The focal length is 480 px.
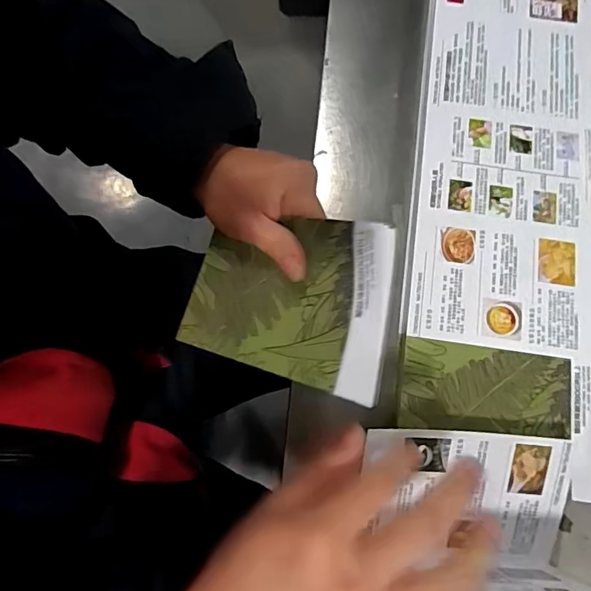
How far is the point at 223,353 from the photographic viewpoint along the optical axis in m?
0.36

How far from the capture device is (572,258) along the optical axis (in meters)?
0.44

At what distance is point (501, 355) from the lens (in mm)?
411

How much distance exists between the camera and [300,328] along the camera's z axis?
1.101 feet

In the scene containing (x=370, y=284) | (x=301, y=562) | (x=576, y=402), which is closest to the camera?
(x=301, y=562)

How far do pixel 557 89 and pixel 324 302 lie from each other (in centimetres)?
36.3

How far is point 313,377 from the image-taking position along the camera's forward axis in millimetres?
322

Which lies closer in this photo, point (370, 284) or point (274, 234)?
point (370, 284)

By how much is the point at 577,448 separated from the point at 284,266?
0.939 feet

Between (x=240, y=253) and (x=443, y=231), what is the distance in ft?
0.63

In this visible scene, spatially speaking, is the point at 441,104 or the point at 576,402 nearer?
the point at 576,402

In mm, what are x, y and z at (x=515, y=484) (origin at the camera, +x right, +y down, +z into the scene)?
(174, 150, 380)

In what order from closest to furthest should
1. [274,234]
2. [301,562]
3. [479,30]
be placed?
[301,562]
[274,234]
[479,30]

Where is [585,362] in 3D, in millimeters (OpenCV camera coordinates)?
(249, 58, 412)

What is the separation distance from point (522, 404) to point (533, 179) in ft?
0.70

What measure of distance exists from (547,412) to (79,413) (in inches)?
14.19

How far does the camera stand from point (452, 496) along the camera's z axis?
0.24 m

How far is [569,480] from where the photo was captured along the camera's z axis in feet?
1.24

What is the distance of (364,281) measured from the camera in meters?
0.30

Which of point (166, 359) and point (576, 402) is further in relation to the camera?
point (166, 359)

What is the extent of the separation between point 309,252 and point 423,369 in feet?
0.51

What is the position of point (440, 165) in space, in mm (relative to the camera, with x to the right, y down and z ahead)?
(138, -124, 457)

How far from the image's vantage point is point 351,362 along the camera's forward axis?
1.024 ft
